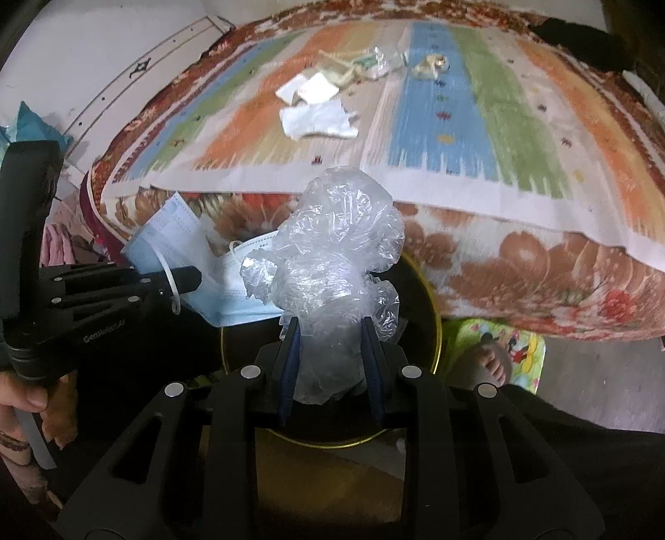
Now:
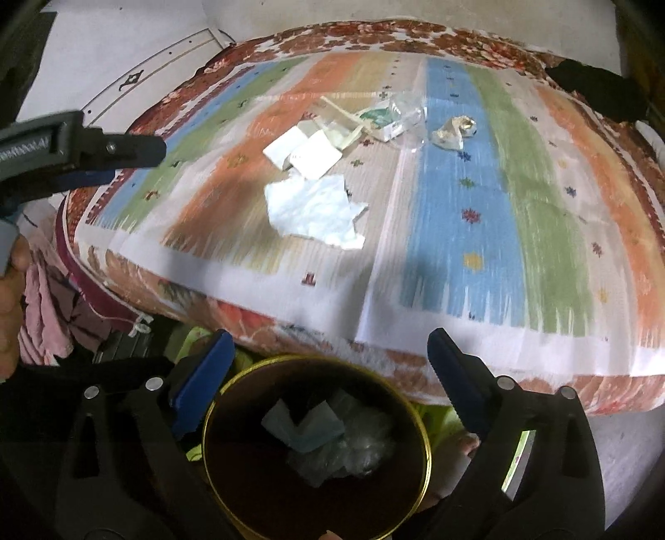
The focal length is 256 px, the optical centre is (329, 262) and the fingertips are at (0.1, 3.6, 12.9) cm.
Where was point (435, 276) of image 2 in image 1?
[415, 147]
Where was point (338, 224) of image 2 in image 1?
[337, 122]
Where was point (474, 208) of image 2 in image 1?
[446, 111]
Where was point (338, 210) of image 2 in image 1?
[337, 116]
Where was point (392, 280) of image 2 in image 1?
[381, 151]
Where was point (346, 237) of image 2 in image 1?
[343, 127]
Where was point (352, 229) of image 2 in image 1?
[348, 123]
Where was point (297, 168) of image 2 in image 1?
[304, 99]
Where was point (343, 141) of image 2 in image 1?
[338, 79]
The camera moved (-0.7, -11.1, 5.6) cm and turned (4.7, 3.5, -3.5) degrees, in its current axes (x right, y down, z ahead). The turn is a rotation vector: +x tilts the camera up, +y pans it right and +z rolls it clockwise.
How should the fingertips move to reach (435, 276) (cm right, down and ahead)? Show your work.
Same point in image 1: (415, 147)
Lens distortion: too large to triangulate
Depth by eye: about 21.0 cm
Right of the camera: about 9.2 cm
Down from the camera: about 1.2 cm
From the fingertips = (right, down, depth) - fingertips = (9.2, 1.2, 21.0) - (0.1, 3.6, 12.9) = (9.1, -2.4, 8.1) cm
Between the fingers? no
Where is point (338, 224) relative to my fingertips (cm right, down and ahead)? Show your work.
Same point in image 1: (337, 122)
Lens distortion: too large to triangulate
Depth by eye: about 23.2 cm
Right of the camera = (x - centre x) * depth / focal length = (338 - 329) * 23.2 / 256 = 0.8 cm
Down from the camera = (y - centre y) * depth / focal length = (224 - 262) * 23.2 / 256 = -3.4 cm
From the fingertips = (right, down, depth) - fingertips = (0.8, -3.4, 23.2) - (0.1, 3.6, 12.9) = (0.7, -7.0, 10.3) cm
Between the fingers? no
